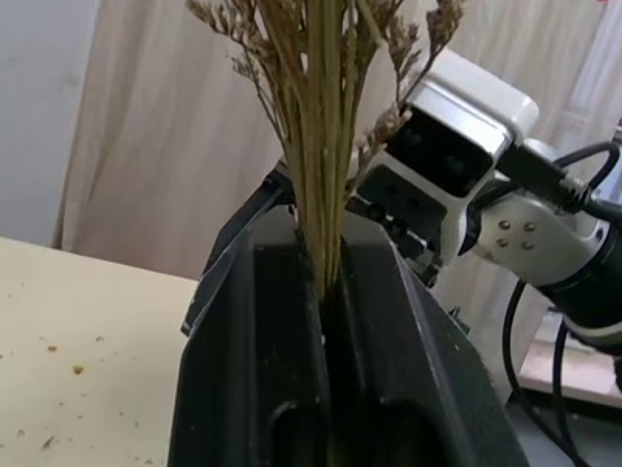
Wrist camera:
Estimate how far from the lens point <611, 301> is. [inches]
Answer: Point <611, 301> sits about 14.1 inches away.
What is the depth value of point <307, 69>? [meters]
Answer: It's about 0.075 meters away.
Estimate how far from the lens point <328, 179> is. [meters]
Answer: 0.078 meters.
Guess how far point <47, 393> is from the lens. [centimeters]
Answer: Its depth is about 42.4 centimeters.
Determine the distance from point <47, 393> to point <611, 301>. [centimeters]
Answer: Roughly 36.6 centimeters in a straight line.
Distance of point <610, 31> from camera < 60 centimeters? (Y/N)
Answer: N
